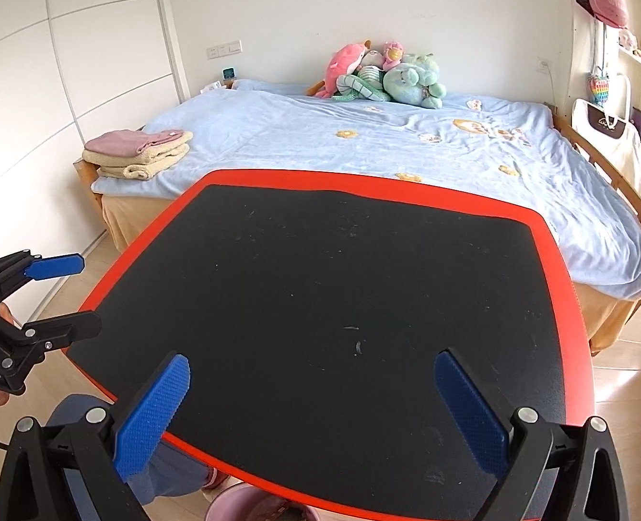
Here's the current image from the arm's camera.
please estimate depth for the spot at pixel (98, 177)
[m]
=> 0.874
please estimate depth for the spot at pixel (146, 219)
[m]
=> 0.845
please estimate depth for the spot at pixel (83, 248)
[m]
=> 1.222
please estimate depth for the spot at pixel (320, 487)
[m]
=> 0.195
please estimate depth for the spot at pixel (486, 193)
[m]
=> 0.607
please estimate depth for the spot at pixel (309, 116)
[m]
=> 1.086
